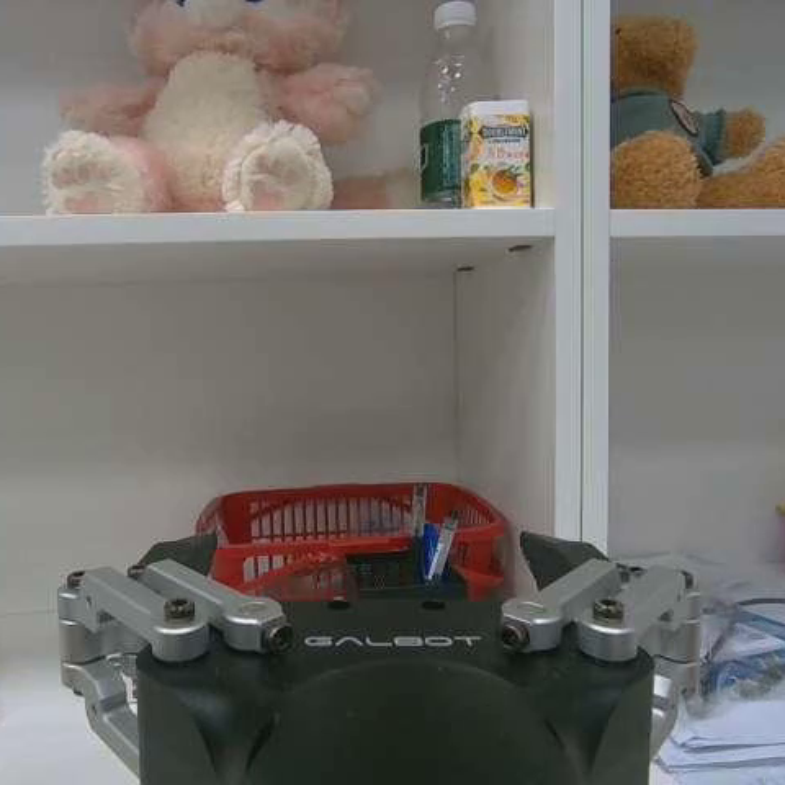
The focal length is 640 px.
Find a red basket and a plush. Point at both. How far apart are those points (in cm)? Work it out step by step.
Red basket: at (316, 543), depth ≈ 46.8 cm
Plush: at (242, 98), depth ≈ 49.1 cm
Offset across the image ≈ 34.3 cm
Depth offset = 49.1 − 46.8 = 2.3 cm
Distance = √(offset across the image² + depth offset²) = √(34.3² + 2.3²) = 34.4 cm
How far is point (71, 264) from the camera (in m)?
0.47
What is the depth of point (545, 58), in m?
0.42
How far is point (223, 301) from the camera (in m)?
0.63
